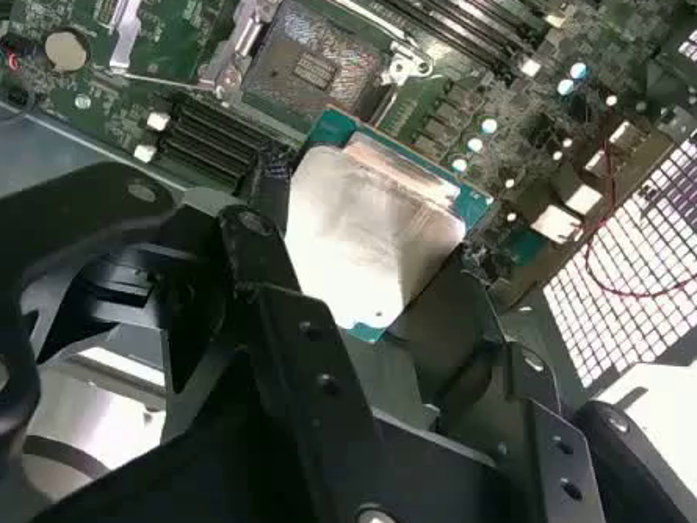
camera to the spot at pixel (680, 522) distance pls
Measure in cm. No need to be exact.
Around 9 cm.
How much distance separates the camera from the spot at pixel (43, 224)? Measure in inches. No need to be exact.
3 in.
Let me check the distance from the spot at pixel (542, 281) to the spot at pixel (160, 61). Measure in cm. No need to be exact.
That's roughly 23 cm.
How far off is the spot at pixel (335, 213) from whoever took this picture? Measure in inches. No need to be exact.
Maybe 6 in.
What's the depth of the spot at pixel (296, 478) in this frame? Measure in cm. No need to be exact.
Maybe 7 cm.
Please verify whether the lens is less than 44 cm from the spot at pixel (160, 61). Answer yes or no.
Yes
